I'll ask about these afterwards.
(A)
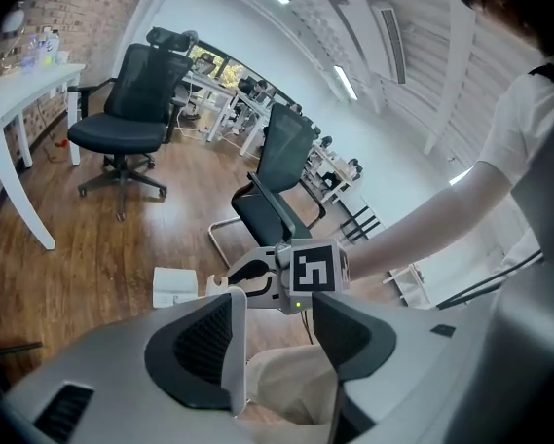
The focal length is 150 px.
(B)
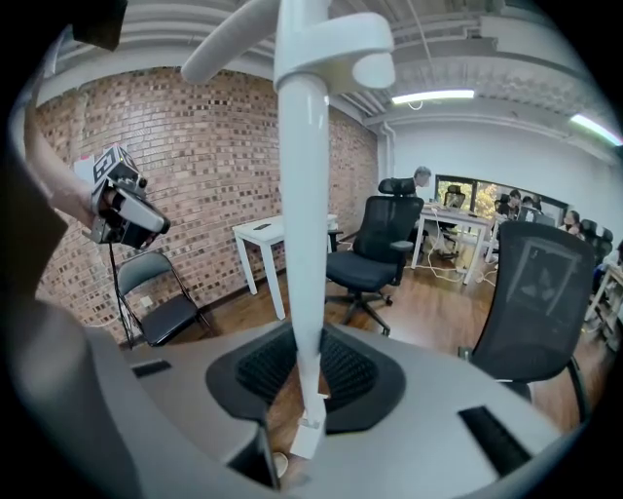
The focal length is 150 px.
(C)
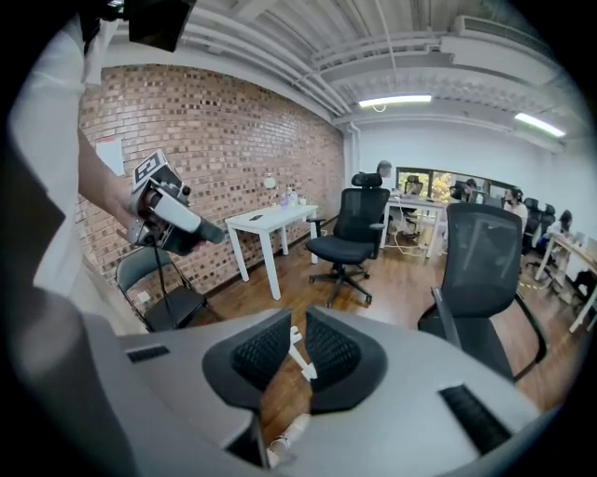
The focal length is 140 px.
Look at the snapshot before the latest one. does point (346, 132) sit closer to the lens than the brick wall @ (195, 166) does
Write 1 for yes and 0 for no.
0

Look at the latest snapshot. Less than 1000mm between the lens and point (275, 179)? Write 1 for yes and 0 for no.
0

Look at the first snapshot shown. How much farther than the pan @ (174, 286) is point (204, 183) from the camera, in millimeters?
about 681mm

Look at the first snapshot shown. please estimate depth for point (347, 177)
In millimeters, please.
about 2975mm

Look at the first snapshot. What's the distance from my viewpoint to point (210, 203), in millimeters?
about 1242mm

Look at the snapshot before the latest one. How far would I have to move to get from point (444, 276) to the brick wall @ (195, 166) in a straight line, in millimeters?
about 2876mm

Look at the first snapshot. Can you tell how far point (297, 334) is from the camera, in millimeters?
about 972mm

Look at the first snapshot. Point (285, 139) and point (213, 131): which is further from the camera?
point (213, 131)

